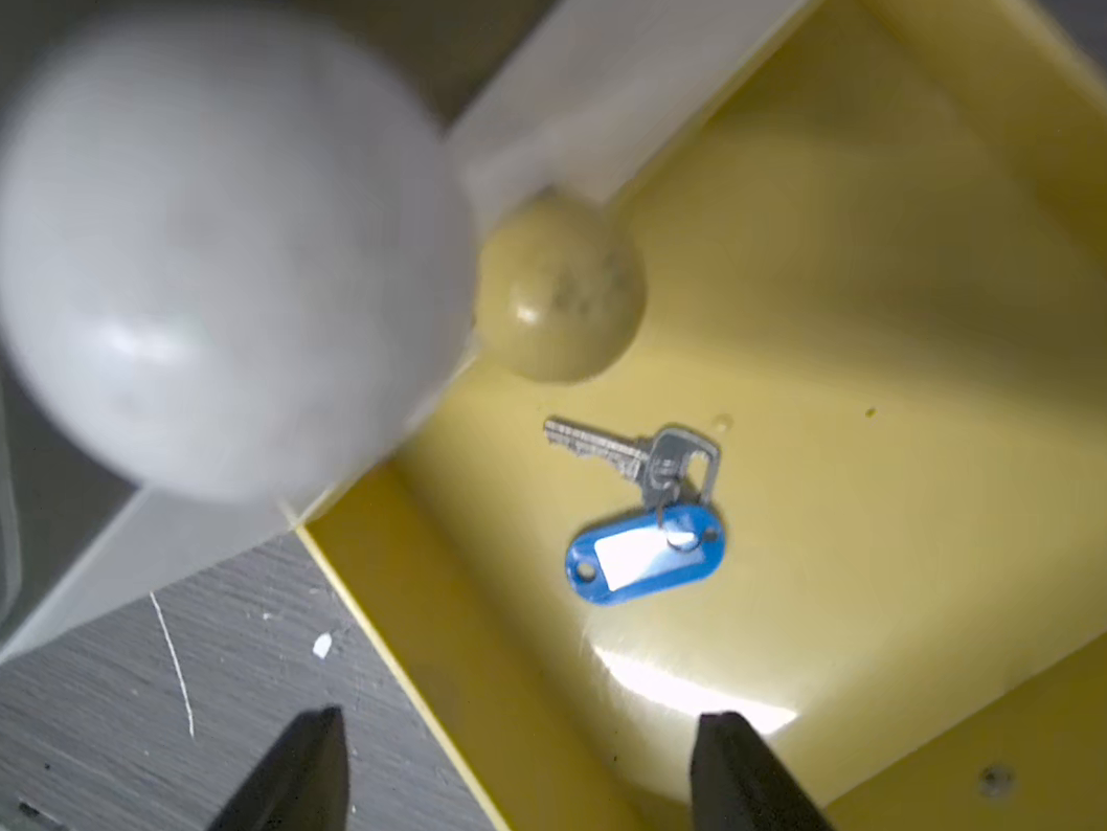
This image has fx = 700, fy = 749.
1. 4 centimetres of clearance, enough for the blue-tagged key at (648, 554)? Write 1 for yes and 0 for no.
1
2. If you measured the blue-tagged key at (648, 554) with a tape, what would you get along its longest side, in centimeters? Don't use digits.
five centimetres
